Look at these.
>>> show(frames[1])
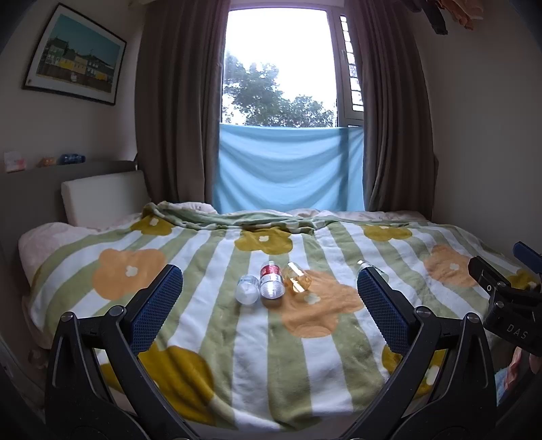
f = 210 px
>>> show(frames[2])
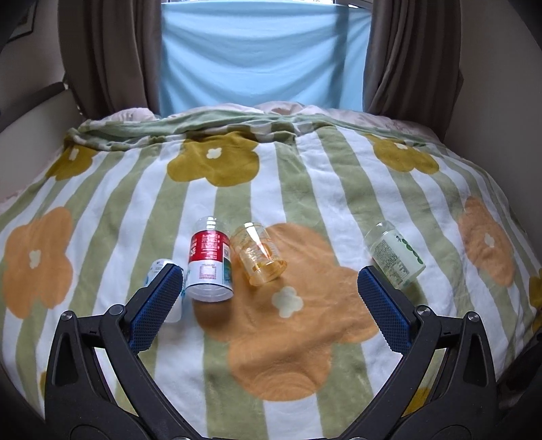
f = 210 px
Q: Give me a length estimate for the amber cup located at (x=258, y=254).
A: 98 millimeters
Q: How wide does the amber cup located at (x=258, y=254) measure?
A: 55 millimeters
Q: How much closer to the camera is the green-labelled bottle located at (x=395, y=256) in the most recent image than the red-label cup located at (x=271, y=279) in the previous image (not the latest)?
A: 249 millimeters
